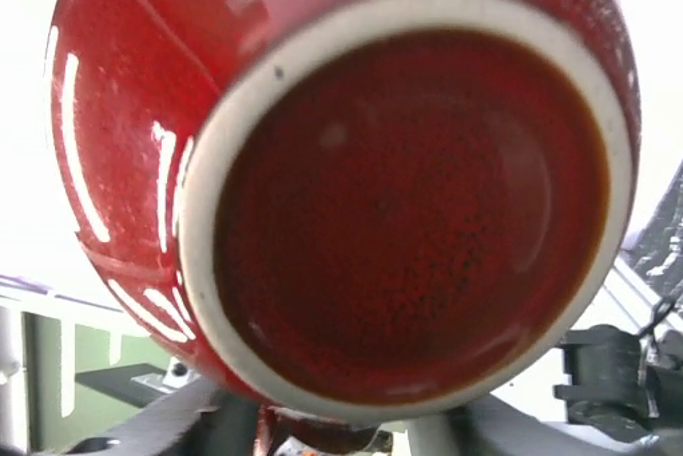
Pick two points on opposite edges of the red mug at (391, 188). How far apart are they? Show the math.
Physical size ≈ 8.7 cm
Endpoints: (67, 188), (632, 188)
Size in pixels = 632 − 67 = 565 px
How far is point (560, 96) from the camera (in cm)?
6.9
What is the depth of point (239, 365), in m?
0.078
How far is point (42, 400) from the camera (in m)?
3.048
